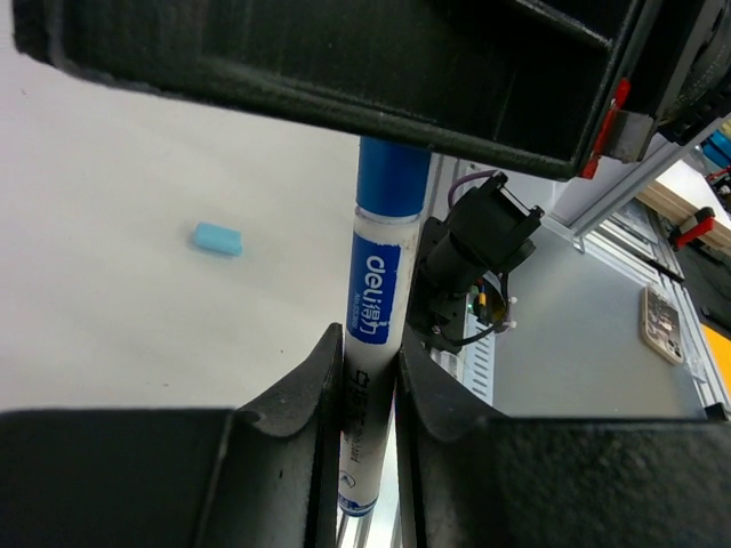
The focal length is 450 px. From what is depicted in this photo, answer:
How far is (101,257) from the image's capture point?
36.5 cm

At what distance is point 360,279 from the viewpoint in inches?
4.23

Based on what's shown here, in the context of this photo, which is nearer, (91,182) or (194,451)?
(194,451)

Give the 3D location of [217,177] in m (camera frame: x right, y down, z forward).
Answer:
(-0.165, -0.105, 0.478)

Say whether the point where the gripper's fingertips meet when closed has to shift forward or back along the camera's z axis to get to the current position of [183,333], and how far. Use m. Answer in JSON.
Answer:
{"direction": "forward", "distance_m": 0.211}

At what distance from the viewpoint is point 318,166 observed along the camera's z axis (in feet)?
1.87

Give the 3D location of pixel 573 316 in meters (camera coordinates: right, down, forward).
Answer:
(0.290, 0.059, 0.639)

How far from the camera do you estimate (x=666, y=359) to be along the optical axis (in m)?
0.68

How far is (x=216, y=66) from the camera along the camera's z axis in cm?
4.6

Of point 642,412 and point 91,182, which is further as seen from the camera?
point 642,412

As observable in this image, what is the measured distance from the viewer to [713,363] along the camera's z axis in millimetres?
749

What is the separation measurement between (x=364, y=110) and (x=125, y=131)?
48.6cm

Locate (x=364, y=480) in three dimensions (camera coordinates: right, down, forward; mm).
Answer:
(-2, 64, 139)

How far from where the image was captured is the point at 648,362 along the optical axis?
0.66 meters

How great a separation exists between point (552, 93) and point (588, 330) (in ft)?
2.06

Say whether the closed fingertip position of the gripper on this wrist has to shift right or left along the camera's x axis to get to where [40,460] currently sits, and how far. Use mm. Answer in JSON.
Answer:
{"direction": "left", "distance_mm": 23}

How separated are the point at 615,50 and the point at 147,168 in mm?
456

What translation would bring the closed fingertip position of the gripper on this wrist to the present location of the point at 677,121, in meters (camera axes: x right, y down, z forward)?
(0.133, -0.085, 0.041)

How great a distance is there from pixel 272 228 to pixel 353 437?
0.37m

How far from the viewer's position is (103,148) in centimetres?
43.0

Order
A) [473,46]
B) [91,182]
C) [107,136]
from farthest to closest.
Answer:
[107,136] > [91,182] > [473,46]

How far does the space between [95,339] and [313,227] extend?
245 millimetres

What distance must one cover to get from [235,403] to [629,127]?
1.083ft

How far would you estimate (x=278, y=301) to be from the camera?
422 mm

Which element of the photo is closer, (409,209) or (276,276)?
(409,209)

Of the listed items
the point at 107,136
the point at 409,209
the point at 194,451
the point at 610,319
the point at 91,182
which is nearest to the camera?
the point at 194,451

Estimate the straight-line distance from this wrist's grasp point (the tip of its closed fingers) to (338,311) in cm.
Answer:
30.3
